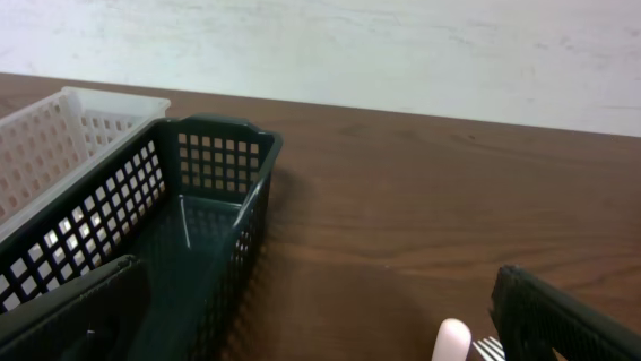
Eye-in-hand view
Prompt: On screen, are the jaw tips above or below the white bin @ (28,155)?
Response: below

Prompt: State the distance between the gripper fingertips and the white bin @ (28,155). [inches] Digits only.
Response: 15.2

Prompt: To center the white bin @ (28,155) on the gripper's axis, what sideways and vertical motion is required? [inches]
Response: left 11.2, down 3.0

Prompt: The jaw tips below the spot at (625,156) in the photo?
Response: yes

